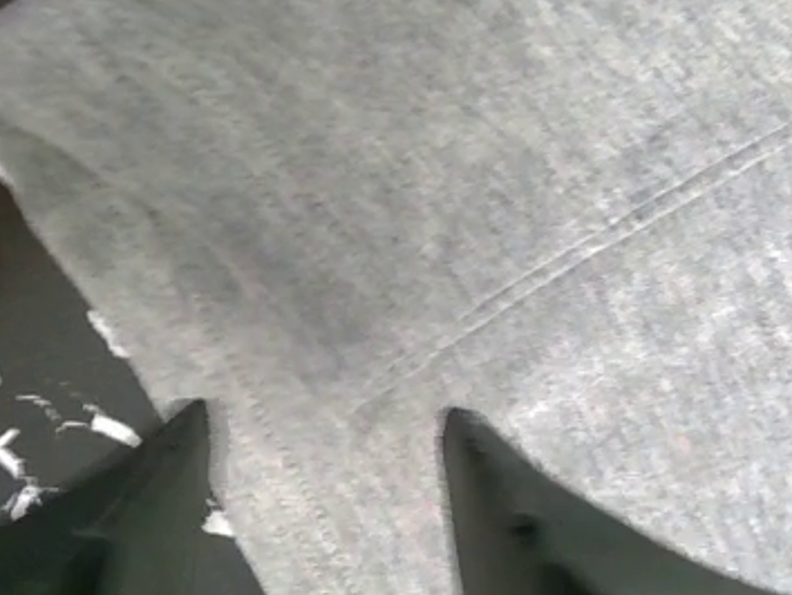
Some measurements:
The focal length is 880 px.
how far ahead of the gripper tips is the grey cloth at (x=596, y=115) along its axis

3.8 centimetres.

Tell me whether the grey cloth at (x=596, y=115) is left or right of the end effector.

Right.

